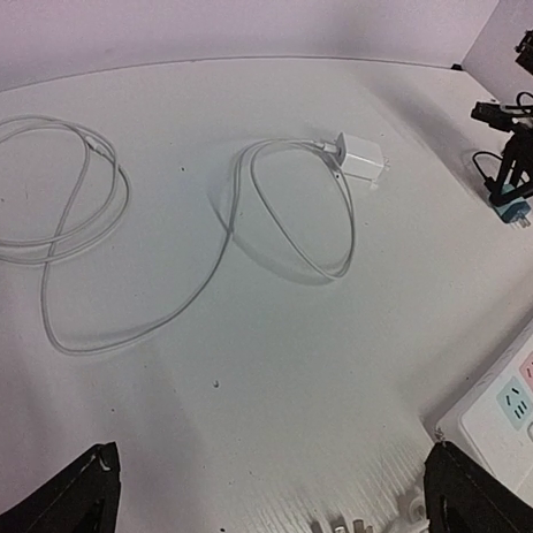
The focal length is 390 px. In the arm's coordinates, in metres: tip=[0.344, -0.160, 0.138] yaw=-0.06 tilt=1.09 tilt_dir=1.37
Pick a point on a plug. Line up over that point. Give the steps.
Plug: pixel (359, 158)
Where the gripper would land: (209, 495)
Offset right in the image ≈ 0.113 m
Offset up in the image ≈ 0.290 m
Image right, in the arm's axes = (cos(yaw), sin(yaw)) = (cos(-0.06), sin(-0.06)) = (0.998, -0.060)
Image up, in the arm's axes = (-sin(yaw), cos(yaw)) = (0.060, 0.998)
Move = offset right × image right + offset up × image up = 0.113 × (0.998, -0.060) + 0.290 × (0.060, 0.998) = (0.130, 0.283) m
Goal = tip + move = (0.344, -0.160) + (0.130, 0.283) = (0.474, 0.123) m
Length of the move = √(0.130² + 0.283²) = 0.311 m
Lined up to begin with (within 0.02 m)? 0.311 ≥ 0.02, so no
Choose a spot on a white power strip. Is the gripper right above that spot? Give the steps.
White power strip: pixel (503, 423)
Where the gripper would land: (209, 495)
Offset right in the image ≈ 0.203 m
Offset up in the image ≈ 0.038 m
Image right, in the arm's axes = (cos(yaw), sin(yaw)) = (cos(-0.06), sin(-0.06)) = (0.998, -0.060)
Image up, in the arm's axes = (-sin(yaw), cos(yaw)) = (0.060, 0.998)
Move = offset right × image right + offset up × image up = 0.203 × (0.998, -0.060) + 0.038 × (0.060, 0.998) = (0.205, 0.026) m
Goal = tip + move = (0.344, -0.160) + (0.205, 0.026) = (0.549, -0.134) m
Length of the move = √(0.205² + 0.026²) = 0.207 m
Lined up (within 0.02 m)? 0.207 ≥ 0.02, so no
